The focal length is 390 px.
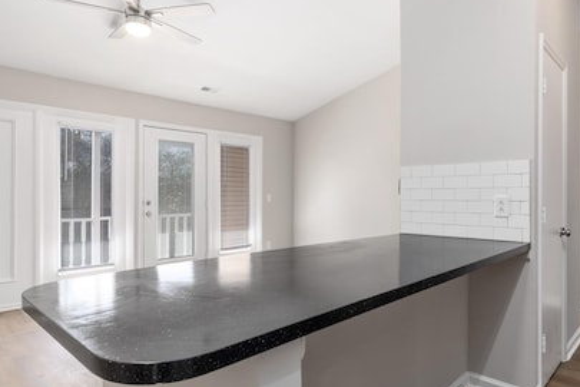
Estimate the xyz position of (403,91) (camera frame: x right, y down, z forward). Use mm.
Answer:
(726, -652, 2473)

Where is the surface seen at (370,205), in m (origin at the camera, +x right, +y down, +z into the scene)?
(1.17, 0.18, 5.61)

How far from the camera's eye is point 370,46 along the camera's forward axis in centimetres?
473

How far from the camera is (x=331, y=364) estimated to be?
4.38 feet

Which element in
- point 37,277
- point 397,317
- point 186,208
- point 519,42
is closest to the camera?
point 397,317

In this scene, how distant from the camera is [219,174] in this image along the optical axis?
5713 mm

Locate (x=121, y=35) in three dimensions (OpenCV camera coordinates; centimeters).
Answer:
(-125, -117, 299)

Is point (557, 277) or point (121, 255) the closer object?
point (557, 277)

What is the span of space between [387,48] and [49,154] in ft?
13.2

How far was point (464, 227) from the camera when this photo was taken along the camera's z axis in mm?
2192

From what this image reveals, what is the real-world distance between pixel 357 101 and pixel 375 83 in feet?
1.18

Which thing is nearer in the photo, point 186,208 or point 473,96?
point 473,96

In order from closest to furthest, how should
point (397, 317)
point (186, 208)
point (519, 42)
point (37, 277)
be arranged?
point (397, 317), point (519, 42), point (37, 277), point (186, 208)

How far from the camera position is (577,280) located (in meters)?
2.86

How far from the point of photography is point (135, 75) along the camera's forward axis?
4.48 m

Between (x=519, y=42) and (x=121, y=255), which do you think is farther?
(x=121, y=255)

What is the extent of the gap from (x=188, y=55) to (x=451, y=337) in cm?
366

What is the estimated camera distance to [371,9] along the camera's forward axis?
3.90 m

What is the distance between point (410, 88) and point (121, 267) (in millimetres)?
3912

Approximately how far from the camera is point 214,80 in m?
4.86

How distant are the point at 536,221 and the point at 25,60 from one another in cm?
458

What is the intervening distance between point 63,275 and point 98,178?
1115 mm

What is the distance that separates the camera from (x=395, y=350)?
1.65m
